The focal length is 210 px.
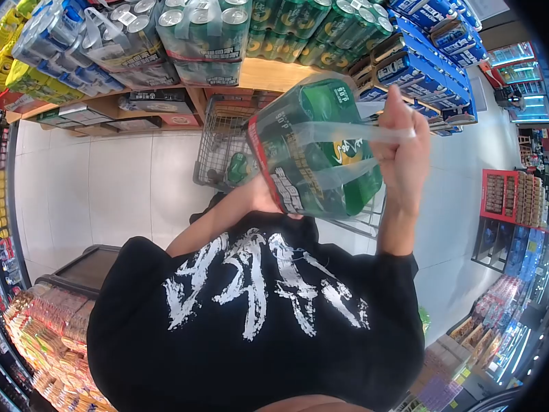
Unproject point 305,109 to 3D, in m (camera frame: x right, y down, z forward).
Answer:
(0.038, -0.114, 0.229)

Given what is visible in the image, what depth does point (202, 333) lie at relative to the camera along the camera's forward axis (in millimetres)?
172

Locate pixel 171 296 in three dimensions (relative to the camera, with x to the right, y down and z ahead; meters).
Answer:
(-0.121, 0.108, 0.212)

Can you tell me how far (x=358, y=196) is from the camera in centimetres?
28.3

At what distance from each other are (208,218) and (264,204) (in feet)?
0.37

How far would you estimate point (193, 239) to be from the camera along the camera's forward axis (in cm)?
37.8

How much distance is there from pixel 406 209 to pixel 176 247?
39.4 centimetres

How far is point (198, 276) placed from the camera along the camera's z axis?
10.42 inches

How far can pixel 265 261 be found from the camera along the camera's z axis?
0.33 m

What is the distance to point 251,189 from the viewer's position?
39.9cm

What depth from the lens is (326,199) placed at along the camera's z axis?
28.2cm

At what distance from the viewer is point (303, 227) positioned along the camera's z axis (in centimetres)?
57.2

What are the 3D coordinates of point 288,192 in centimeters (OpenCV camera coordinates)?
(2.4, -2.3, 35.1)

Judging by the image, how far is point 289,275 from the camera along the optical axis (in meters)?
0.32
